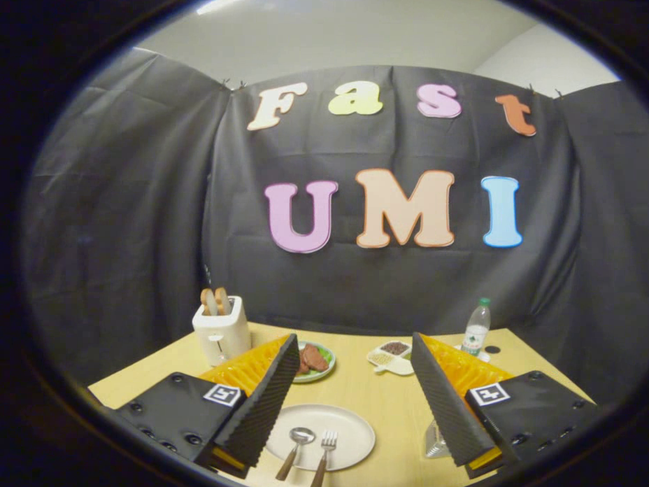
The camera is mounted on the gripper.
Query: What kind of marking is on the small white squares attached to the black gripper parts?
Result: Black-and-white fiducial marker patterns
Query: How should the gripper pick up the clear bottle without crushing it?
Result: Grip it gently around the middle of its body and keep it upright while lifting.
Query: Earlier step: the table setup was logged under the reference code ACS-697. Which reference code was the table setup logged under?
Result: The table setup was logged under the reference code ACS-697.
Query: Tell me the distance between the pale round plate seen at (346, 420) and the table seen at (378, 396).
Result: That's roughly 126 millimetres.
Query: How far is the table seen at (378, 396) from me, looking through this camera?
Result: Somewhere near 399 millimetres.
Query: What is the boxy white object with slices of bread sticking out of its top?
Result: It is a toaster.
